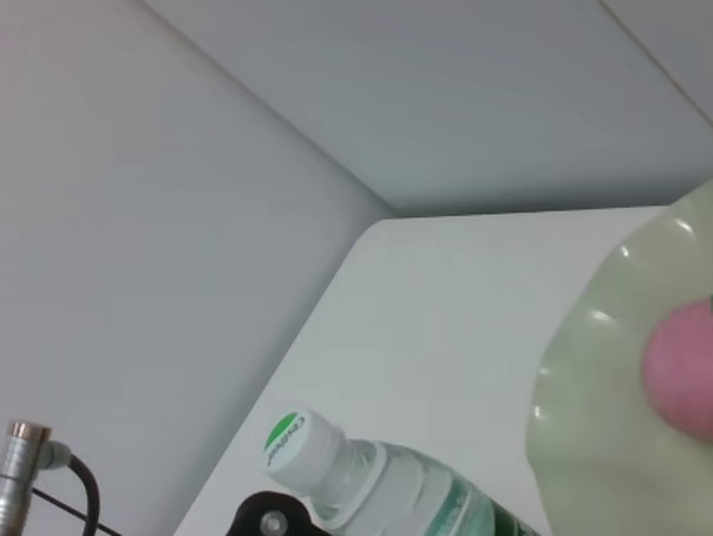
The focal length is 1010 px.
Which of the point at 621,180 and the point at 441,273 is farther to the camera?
the point at 441,273

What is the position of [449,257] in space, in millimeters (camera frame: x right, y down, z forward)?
(70, -8, 771)

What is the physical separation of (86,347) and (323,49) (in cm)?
31.1

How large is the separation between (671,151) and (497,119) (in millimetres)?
121

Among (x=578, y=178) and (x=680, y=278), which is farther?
(x=578, y=178)

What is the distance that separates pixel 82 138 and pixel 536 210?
1.177 ft

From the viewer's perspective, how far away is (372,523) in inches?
16.05

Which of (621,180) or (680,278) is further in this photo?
(621,180)

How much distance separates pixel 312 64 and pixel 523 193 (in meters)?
0.179

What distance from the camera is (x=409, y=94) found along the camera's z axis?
0.703 metres

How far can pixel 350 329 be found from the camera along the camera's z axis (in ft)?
2.687

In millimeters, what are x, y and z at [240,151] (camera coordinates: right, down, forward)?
(-99, -99, 866)

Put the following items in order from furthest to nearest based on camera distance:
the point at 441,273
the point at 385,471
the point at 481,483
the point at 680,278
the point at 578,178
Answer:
1. the point at 441,273
2. the point at 578,178
3. the point at 481,483
4. the point at 680,278
5. the point at 385,471

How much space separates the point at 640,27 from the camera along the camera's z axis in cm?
50.2

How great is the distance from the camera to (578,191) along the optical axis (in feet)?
2.273

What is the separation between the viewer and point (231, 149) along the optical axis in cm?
86.3

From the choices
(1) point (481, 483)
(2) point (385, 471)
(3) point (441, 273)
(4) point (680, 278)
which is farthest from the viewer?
(3) point (441, 273)

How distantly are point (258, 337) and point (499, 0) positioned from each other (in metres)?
0.425

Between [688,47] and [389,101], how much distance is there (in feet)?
0.880

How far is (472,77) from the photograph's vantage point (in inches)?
24.94

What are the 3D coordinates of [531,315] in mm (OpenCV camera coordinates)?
(111, 30, 645)

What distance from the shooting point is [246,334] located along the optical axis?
2.888 feet

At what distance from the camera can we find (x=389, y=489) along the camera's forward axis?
1.336ft
